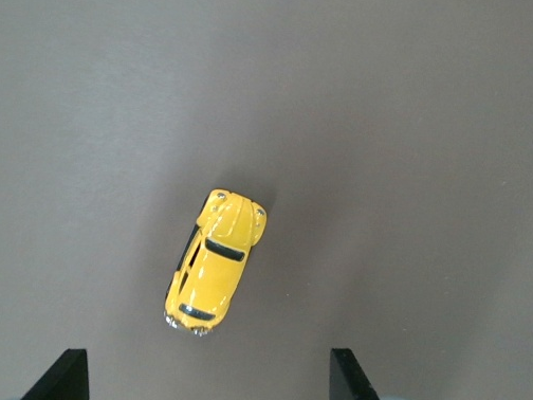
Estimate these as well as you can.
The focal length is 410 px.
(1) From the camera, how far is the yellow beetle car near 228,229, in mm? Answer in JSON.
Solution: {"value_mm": 285}
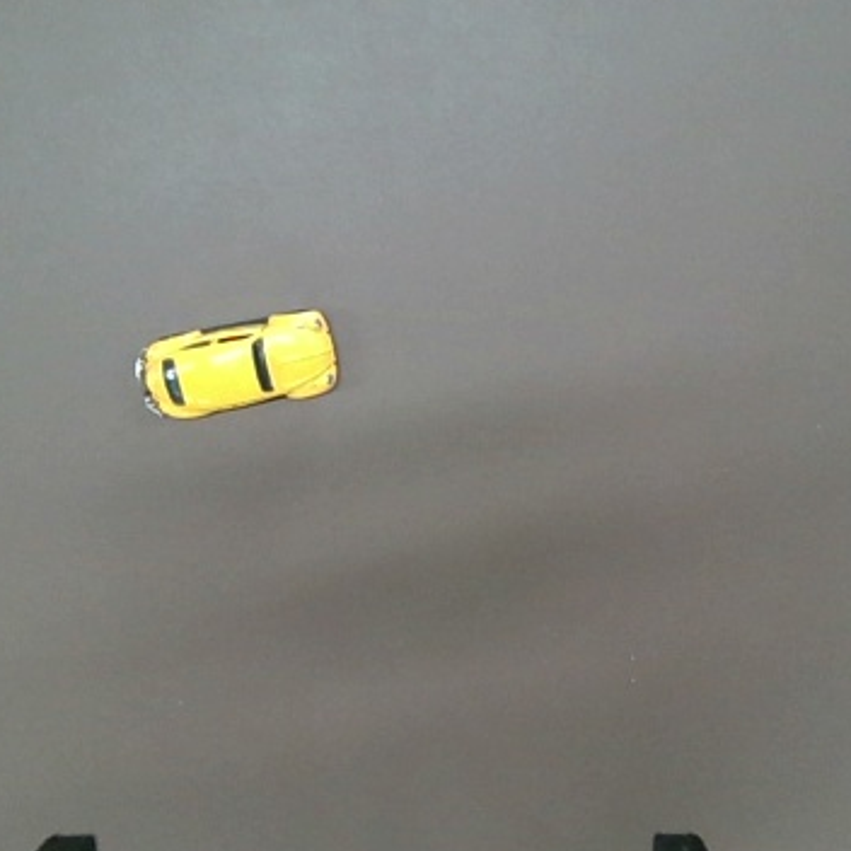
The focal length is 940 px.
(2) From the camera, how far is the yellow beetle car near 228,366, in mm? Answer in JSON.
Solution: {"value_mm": 506}
